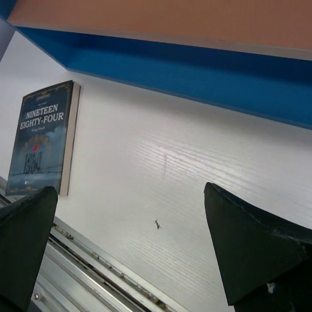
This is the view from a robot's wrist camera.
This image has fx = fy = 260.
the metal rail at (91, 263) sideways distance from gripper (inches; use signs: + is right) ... -2.5
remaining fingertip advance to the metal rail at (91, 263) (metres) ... 0.042
